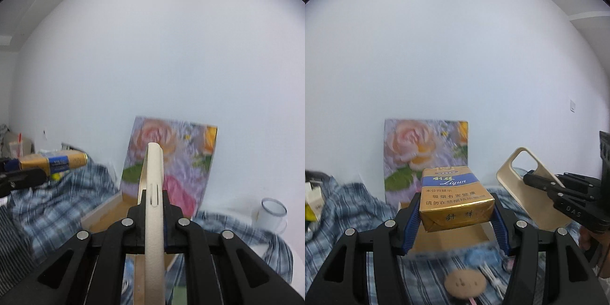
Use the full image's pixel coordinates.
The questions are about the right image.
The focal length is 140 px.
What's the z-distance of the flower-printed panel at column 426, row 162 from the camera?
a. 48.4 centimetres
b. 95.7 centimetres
a.
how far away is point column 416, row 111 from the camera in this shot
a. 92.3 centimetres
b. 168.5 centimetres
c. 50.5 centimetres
c.
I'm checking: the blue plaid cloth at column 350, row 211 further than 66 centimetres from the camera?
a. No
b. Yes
a.
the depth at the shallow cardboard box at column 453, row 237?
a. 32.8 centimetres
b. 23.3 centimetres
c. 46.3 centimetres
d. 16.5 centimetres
a.
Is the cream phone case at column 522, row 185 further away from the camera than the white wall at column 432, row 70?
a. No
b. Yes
a.
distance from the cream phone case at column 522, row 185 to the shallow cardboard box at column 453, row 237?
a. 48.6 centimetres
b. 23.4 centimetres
b.
